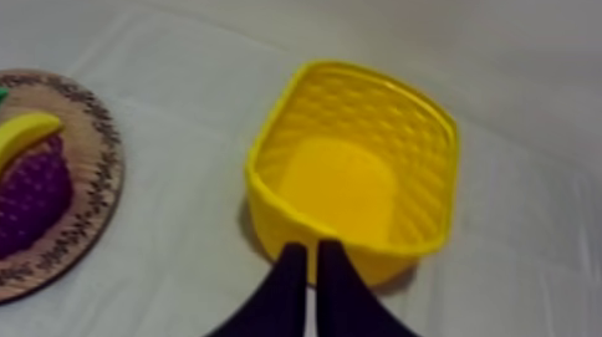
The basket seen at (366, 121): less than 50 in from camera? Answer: Yes.
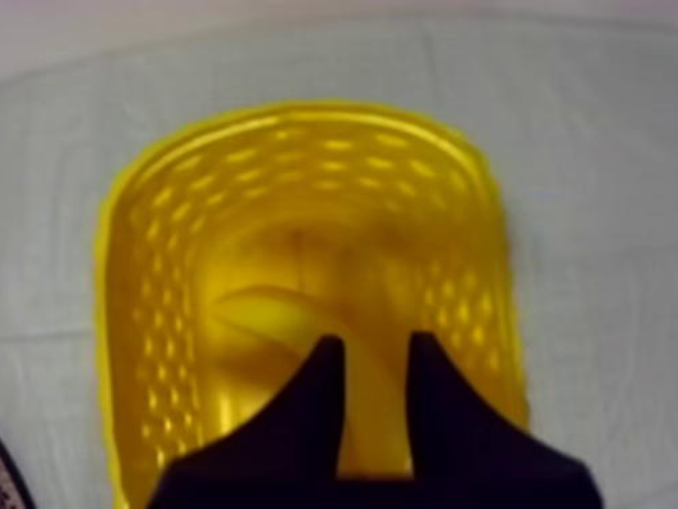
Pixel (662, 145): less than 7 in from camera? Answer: No.
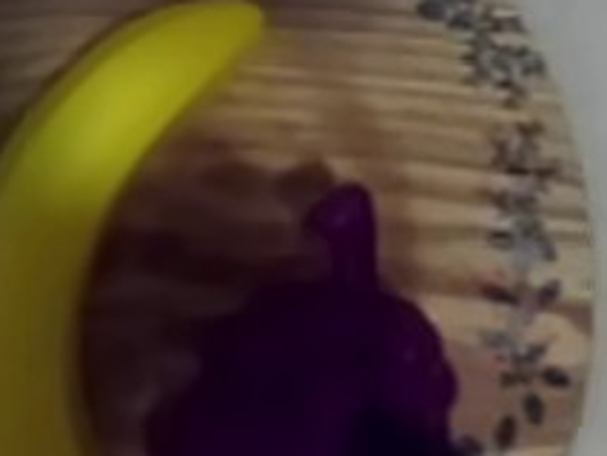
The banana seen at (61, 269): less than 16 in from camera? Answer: Yes.
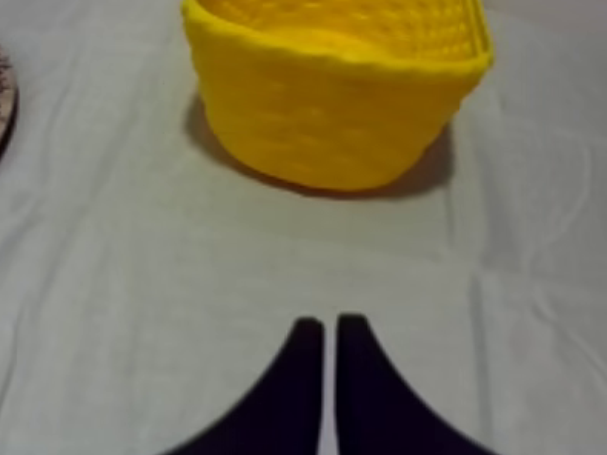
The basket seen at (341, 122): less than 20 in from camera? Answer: Yes.
